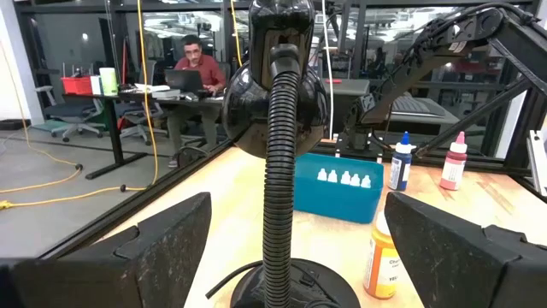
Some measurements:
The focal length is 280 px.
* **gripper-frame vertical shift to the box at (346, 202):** down 0.163 meters
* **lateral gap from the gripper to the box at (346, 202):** right 0.101 meters
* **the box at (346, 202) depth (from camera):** 0.441 meters
